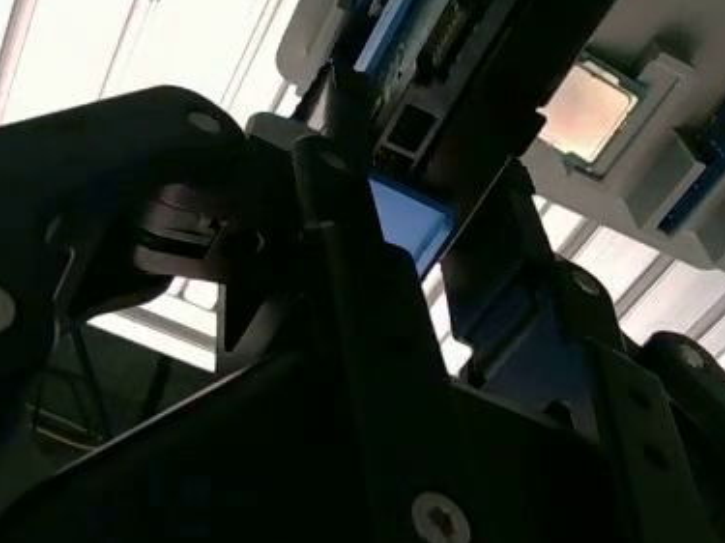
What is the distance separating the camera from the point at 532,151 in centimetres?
29.2

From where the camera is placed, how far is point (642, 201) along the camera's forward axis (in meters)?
0.29

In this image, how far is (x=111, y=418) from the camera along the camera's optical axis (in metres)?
1.46

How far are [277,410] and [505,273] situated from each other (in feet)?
0.20

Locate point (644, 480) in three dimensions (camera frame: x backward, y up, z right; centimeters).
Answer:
(-8.3, -2.2, 3.0)

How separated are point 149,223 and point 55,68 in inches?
8.76

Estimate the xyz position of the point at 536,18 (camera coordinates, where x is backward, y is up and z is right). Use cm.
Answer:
(-11.4, 3.9, 2.7)

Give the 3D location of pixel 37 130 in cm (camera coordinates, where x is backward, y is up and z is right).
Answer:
(-8.7, 1.6, -3.7)

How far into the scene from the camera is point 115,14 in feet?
0.91

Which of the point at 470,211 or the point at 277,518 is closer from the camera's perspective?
the point at 277,518

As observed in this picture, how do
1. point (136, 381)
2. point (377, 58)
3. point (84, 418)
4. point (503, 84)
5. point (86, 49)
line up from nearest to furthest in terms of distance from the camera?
point (503, 84) → point (377, 58) → point (86, 49) → point (136, 381) → point (84, 418)

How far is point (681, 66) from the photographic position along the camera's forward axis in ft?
0.86

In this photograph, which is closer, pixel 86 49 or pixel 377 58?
pixel 377 58

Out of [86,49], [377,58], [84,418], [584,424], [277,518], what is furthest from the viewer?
[84,418]

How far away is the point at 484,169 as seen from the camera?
126 millimetres

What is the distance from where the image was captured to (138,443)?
0.229 ft

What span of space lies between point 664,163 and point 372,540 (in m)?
0.26

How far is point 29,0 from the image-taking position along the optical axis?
276mm

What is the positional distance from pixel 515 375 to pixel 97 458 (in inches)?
2.73

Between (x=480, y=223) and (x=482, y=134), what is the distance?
19 millimetres

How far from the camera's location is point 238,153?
10.7cm

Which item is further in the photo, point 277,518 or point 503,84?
point 503,84
